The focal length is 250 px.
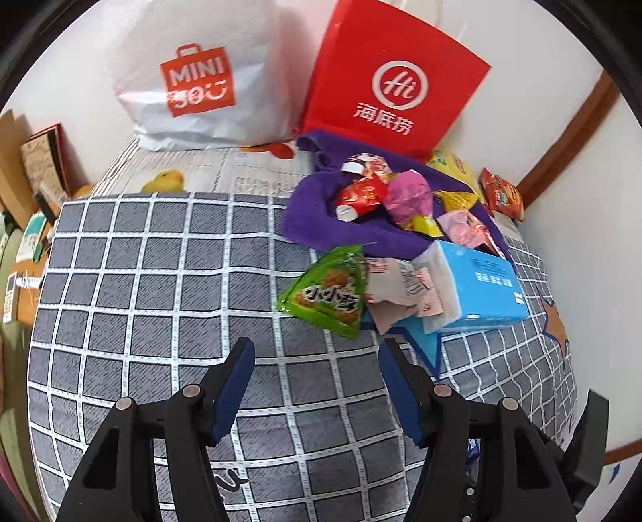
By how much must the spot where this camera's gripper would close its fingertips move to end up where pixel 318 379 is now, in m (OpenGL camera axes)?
(0.001, -0.044, -0.052)

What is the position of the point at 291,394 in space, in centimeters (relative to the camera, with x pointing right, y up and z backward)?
(-1.9, -8.6, -17.0)

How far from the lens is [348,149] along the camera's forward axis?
1.145 ft

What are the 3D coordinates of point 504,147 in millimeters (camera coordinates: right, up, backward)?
(490, 343, -436)

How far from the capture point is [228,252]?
0.700ft

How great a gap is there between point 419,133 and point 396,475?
45.0 cm

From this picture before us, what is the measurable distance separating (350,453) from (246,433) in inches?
3.04

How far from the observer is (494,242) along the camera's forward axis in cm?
30.4

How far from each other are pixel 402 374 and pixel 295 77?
17.66 inches

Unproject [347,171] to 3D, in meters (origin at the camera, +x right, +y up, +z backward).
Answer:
(0.036, 0.127, -0.271)

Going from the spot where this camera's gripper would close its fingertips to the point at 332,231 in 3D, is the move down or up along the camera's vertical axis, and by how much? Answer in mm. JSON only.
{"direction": "up", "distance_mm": 78}

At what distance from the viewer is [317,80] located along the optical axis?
0.26 m

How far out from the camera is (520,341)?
27.5cm

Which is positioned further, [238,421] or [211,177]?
[211,177]

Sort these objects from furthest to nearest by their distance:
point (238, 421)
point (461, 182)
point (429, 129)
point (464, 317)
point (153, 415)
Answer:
point (461, 182) > point (429, 129) > point (464, 317) > point (238, 421) > point (153, 415)

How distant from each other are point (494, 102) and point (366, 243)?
1.662 feet

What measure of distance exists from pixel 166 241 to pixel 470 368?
346 mm

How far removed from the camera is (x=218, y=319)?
182 mm

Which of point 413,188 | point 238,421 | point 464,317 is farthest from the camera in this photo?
point 413,188

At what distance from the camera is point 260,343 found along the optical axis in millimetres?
184

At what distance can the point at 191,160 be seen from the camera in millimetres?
272

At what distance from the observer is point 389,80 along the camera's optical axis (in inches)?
10.01

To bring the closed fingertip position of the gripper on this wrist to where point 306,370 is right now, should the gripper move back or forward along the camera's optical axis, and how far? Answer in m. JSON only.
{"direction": "forward", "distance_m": 0.054}

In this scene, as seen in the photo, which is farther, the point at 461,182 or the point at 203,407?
the point at 461,182

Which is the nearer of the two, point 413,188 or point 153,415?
point 153,415

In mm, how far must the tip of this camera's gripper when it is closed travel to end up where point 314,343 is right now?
70

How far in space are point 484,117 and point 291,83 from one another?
428 mm
